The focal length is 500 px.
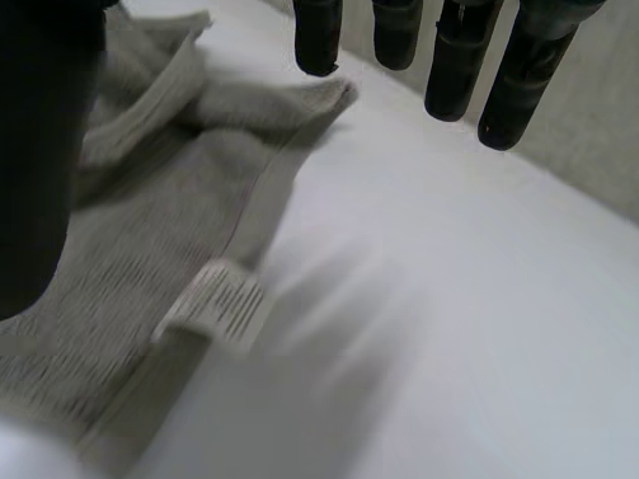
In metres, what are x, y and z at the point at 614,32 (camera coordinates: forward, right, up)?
(0.603, 0.345, 0.243)

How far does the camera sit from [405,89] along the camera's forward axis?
71.3 centimetres

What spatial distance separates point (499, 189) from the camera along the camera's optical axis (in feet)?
1.819

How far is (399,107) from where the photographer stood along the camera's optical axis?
645 mm

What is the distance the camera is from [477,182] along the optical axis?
54.6 cm

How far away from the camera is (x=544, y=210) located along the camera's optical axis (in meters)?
0.564

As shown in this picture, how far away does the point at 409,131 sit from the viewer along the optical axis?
59.3 centimetres

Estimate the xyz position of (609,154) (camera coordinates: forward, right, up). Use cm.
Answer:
(64.6, 36.5, 10.7)

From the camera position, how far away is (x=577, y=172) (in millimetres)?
670

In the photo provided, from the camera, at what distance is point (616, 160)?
0.644 m

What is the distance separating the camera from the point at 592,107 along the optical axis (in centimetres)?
63.7

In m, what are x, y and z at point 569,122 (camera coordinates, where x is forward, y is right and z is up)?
(0.655, 0.320, 0.150)
